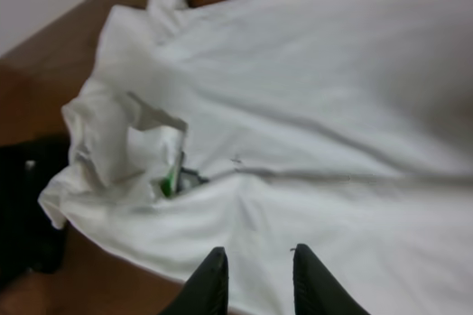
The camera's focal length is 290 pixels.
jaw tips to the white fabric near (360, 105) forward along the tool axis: 0.17 m.
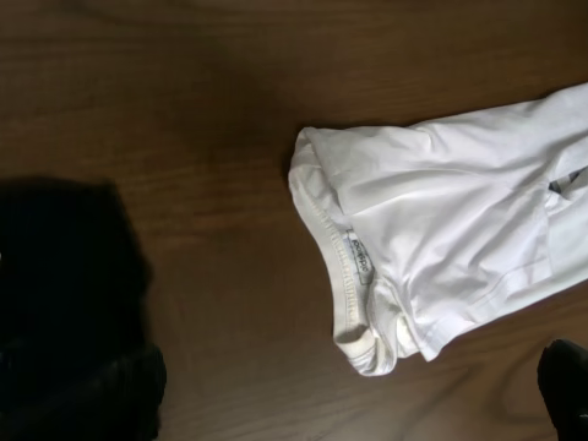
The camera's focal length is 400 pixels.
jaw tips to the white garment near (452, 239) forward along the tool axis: 0.26 m.
